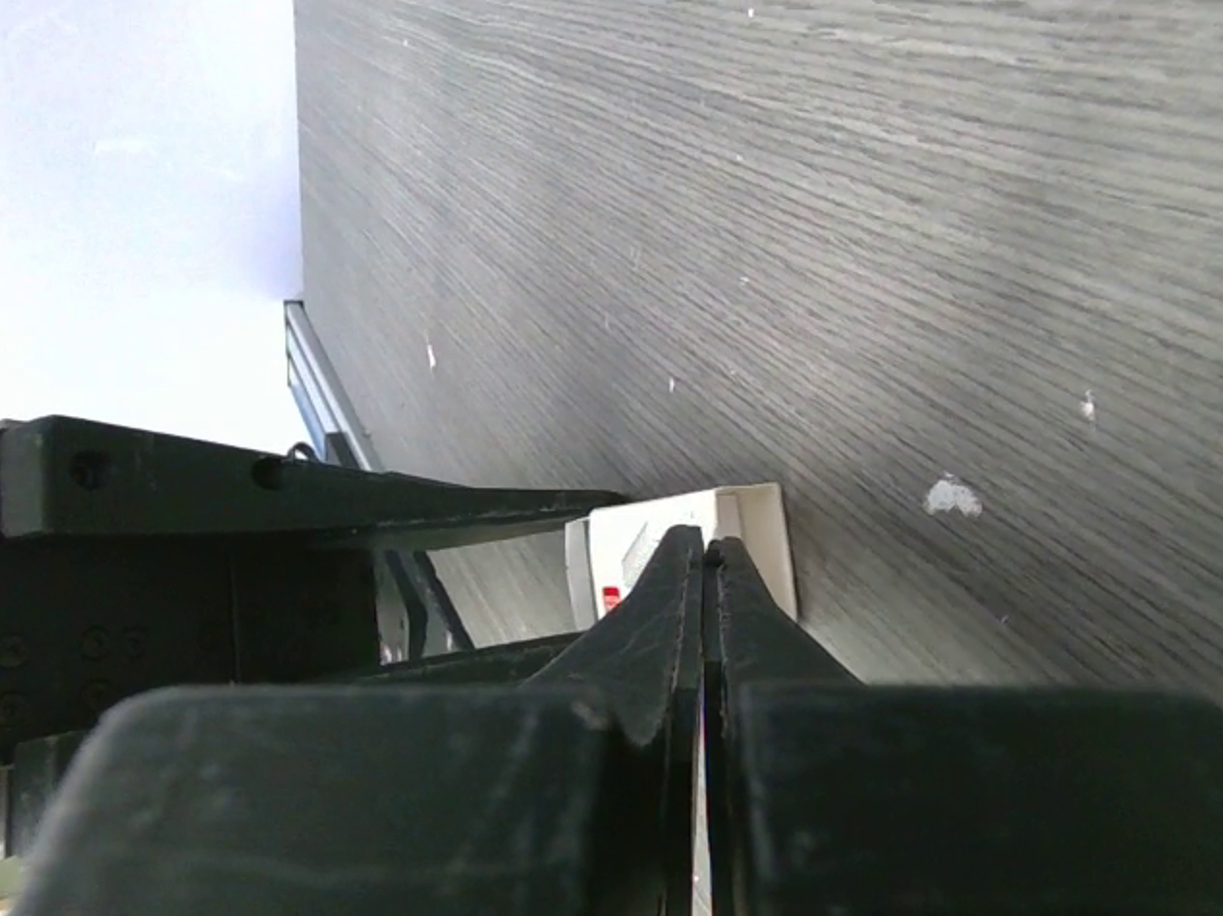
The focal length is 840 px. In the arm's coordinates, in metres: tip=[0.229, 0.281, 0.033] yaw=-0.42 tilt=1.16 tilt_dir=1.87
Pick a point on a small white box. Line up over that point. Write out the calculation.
Small white box: at (612, 540)
Spot straight below the gripper: (796, 537)
Offset right in the picture ≈ -0.045 m
Offset up in the picture ≈ -0.007 m
Picture right, in the arm's axes = (cos(yaw), sin(yaw)) = (cos(-0.42), sin(-0.42)) = (0.913, -0.408)
Picture up, in the arm's axes = (-sin(yaw), cos(yaw)) = (0.408, 0.913)
Move = offset right × picture right + offset up × picture up = -0.045 × (0.913, -0.408) + (-0.007) × (0.408, 0.913) = (-0.044, 0.012) m
Goal = tip + move = (0.229, 0.281) + (-0.044, 0.012) = (0.185, 0.293) m
Distance to move = √((-0.044)² + 0.012²) = 0.046 m
Already lined up (within 0.02 m)? 0.046 ≥ 0.02, so no
